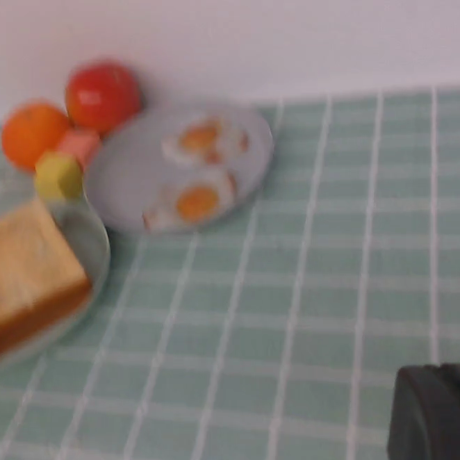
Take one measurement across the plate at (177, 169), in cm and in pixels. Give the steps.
Real span ≈ 18.0 cm
Edge pixels: (84, 180), (270, 157)
Span in pixels = √((270 - 84)² + (180 - 157)²) = 187 px
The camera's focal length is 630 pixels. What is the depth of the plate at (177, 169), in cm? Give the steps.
Distance from the camera = focal length × real span / span in pixels = 630 × 18.0 / 187 = 60.6 cm
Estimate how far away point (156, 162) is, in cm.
63.0
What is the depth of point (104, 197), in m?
0.603
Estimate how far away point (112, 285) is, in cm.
54.1
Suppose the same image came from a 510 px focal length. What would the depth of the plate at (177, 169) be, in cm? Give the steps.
Distance from the camera = focal length × real span / span in pixels = 510 × 18.0 / 187 = 49.1 cm
